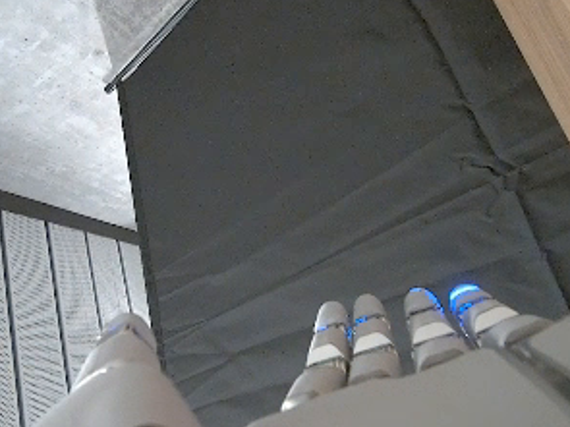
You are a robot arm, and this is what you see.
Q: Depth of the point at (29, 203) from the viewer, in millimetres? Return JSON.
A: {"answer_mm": 1627}
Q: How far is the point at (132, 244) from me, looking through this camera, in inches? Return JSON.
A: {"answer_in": 80.2}
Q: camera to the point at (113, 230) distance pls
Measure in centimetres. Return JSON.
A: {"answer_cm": 196.9}
